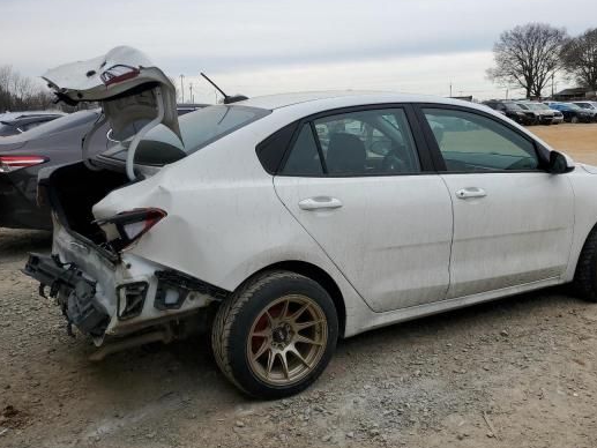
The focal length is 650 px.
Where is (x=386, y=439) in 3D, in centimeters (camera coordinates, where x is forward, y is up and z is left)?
(308, -104, -42)

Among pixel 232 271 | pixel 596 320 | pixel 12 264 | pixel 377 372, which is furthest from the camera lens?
pixel 12 264

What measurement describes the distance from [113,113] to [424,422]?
2372 millimetres

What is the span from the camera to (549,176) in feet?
14.5

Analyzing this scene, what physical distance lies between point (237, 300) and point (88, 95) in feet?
4.12

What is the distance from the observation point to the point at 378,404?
3.41 meters

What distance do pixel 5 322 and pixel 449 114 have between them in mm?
3518

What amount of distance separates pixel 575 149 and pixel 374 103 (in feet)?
66.0

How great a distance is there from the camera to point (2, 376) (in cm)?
394

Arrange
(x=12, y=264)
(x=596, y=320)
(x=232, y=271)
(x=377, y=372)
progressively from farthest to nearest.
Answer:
(x=12, y=264), (x=596, y=320), (x=377, y=372), (x=232, y=271)

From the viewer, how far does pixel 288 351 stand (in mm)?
3460

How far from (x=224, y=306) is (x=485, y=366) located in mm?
1646

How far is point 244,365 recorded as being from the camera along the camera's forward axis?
327cm

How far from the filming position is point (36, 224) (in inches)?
262

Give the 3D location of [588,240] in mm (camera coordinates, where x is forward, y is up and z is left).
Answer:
(4667, -122, -2132)

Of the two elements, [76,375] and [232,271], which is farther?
[76,375]

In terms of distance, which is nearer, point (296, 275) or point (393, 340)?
point (296, 275)

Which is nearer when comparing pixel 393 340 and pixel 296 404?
pixel 296 404

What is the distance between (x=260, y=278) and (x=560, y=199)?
7.67ft

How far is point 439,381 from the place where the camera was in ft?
12.0

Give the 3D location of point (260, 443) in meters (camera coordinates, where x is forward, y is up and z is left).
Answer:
(3.08, -1.05, 0.18)

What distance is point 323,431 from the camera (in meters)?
3.17

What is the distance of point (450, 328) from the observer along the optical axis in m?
4.41
